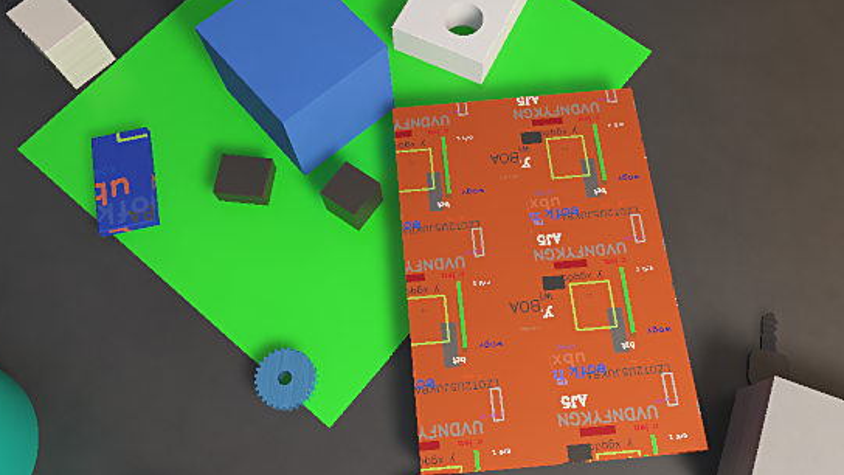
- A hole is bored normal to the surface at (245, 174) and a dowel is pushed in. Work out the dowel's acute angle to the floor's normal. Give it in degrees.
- 0°.
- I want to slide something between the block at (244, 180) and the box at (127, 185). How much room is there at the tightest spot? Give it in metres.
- 0.03m.
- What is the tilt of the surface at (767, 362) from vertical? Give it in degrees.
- 90°.
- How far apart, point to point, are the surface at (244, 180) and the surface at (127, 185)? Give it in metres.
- 0.07m.
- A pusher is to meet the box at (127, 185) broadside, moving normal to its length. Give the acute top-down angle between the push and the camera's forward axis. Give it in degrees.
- 77°.
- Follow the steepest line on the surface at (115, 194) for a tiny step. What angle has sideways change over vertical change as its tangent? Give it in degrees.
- 90°.
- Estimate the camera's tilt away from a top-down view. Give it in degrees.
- 21°.
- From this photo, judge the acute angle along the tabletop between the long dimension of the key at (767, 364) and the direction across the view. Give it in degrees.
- 78°.
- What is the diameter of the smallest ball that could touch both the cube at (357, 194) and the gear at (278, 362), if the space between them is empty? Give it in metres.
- 0.07m.
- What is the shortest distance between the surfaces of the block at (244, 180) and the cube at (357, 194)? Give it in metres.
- 0.03m.
